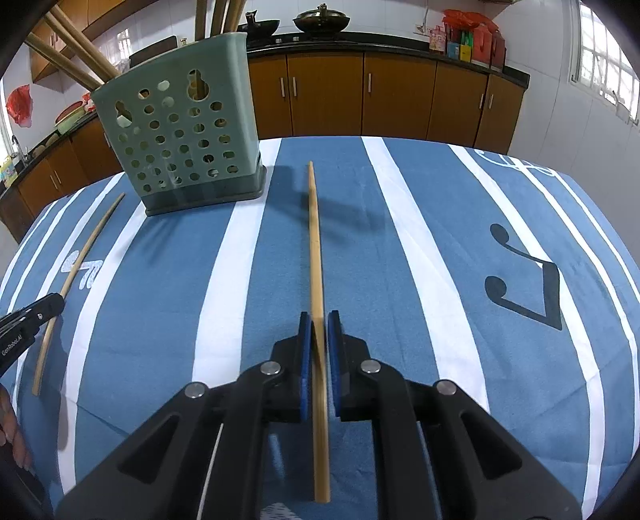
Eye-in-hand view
Operator: Range to the surface at (199, 173)? I need it in cm. Digits only.
Robot: 18.1
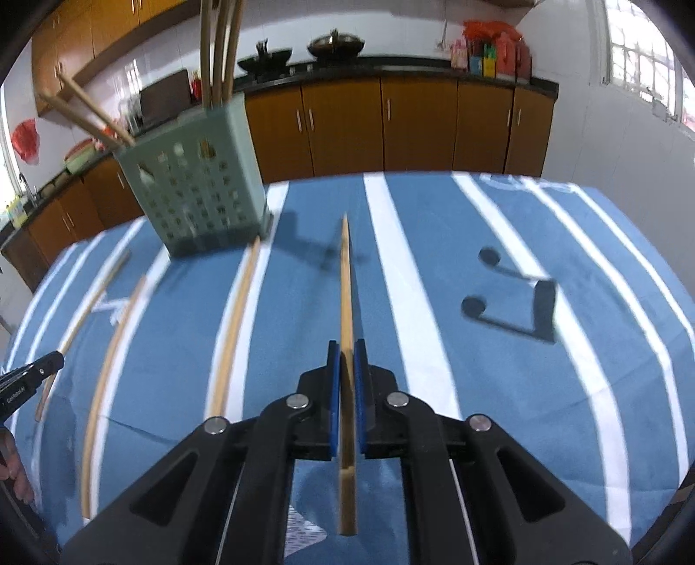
Operator: Range to the surface at (372, 247)? I need it in cm. Digits only.
Robot: 24.3
